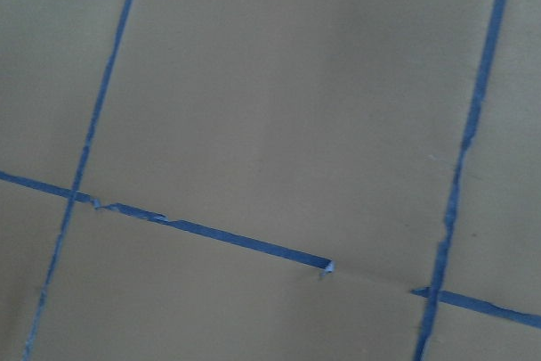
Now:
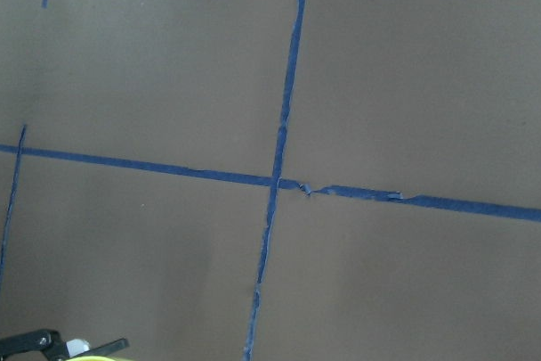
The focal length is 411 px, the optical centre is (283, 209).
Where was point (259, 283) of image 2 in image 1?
[46, 284]
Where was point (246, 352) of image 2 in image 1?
[27, 346]
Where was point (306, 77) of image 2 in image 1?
[111, 105]
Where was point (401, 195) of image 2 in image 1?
[167, 218]
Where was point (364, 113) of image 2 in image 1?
[149, 144]
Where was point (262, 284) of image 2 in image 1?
[49, 285]
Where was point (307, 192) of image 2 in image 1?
[95, 207]
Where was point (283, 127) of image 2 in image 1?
[86, 147]
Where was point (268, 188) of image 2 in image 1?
[66, 199]
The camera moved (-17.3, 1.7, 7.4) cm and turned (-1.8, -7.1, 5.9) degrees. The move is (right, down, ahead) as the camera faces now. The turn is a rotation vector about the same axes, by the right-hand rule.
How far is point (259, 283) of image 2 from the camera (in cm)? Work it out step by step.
In image 1: (46, 284)
Lens distortion: small
Without the rotation = (46, 284) rotated by (1.8, 7.1, -5.9) degrees = (118, 287)
Parallax in x = 118 - 259 = -141 px
Pixels from centre = 118 - 283 = -165 px
Depth = (focal length * move right - pixels from centre * move ahead) / parallax = (411 * (-17.3) - (-165) * 7.4) / (-141) = (-7110.3 - (-1221)) / (-141) = -5889.3 / (-141) = 41.8 cm
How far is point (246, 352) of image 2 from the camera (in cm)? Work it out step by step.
In image 1: (27, 346)
Lens distortion: small
Without the rotation = (27, 346) rotated by (1.8, 7.1, -5.9) degrees = (108, 345)
Parallax in x = 108 - 246 = -138 px
Pixels from centre = 108 - 283 = -175 px
Depth = (focal length * move right - pixels from centre * move ahead) / parallax = (411 * (-17.3) - (-175) * 7.4) / (-138) = (-7110.3 - (-1295)) / (-138) = -5815.3 / (-138) = 42.1 cm
